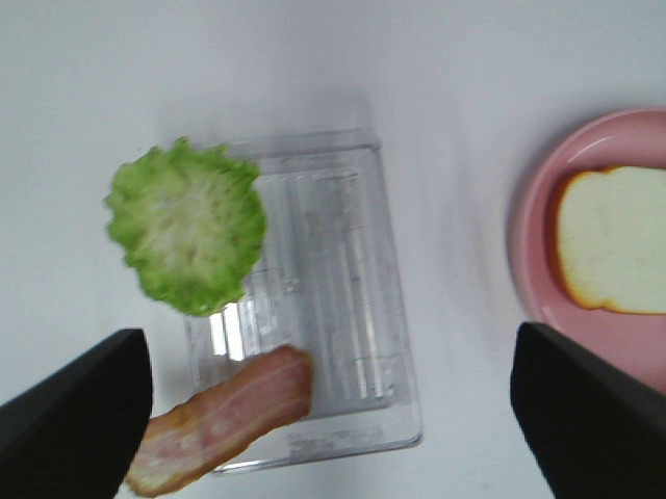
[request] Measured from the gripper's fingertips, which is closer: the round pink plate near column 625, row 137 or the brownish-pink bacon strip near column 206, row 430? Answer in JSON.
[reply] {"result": "brownish-pink bacon strip"}
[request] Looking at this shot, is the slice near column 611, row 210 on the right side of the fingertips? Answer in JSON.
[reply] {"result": true}
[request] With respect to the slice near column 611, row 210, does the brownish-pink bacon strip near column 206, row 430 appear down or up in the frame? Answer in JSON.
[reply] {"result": "down"}
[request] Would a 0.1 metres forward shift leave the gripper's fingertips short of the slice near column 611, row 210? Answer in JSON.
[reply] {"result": true}
